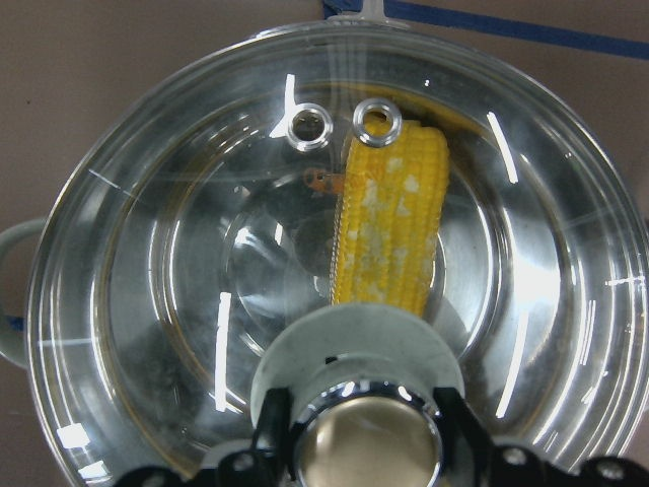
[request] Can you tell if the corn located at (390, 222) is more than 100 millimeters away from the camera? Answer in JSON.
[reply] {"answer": true}
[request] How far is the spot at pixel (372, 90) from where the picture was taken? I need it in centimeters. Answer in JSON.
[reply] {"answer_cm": 19.0}
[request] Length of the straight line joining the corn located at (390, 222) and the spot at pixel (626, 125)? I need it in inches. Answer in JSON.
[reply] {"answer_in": 7.8}
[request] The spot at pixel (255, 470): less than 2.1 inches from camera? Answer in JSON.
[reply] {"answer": false}
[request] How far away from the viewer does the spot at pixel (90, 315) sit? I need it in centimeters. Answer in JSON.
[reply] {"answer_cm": 19.6}
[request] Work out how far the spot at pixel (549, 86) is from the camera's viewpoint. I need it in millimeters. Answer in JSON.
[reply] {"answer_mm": 302}
